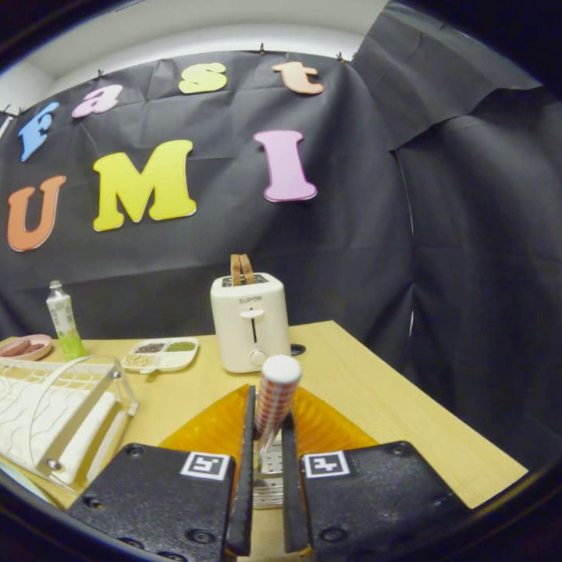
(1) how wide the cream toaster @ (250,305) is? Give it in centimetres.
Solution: roughly 11.9 centimetres
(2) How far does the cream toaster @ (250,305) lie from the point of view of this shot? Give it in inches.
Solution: roughly 15.1 inches
